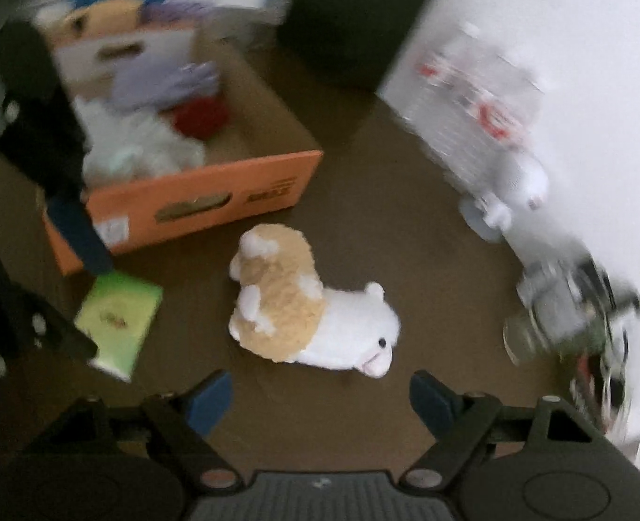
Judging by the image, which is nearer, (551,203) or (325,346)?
(325,346)

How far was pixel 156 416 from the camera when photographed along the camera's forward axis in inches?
2.96

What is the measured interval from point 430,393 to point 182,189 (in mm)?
195

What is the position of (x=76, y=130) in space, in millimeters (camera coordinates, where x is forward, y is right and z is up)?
(125, -111, 63)

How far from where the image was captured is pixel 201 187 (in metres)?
0.23

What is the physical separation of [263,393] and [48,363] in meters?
0.15

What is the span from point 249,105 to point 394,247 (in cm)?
22.1

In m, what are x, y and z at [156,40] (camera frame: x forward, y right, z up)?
(0.376, -0.224, 0.310)

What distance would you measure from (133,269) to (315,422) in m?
0.17

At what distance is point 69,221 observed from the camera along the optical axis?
0.13 metres

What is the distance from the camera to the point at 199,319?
237 mm

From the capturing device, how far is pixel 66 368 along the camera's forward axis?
0.581 feet

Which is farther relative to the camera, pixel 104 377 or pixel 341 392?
pixel 341 392

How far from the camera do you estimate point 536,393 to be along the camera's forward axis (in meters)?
0.33

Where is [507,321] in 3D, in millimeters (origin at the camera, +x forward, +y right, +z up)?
(363, 219, -67)

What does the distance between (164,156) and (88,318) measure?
14.6 cm

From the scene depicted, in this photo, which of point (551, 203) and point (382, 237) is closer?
point (382, 237)

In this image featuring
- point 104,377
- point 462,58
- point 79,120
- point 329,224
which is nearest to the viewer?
point 79,120

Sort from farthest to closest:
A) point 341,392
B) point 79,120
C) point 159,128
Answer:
point 159,128 → point 341,392 → point 79,120

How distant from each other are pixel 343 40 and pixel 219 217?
1.351ft

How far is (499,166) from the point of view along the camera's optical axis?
421 millimetres

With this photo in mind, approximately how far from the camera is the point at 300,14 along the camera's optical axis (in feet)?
1.90

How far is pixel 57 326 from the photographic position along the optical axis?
103 mm
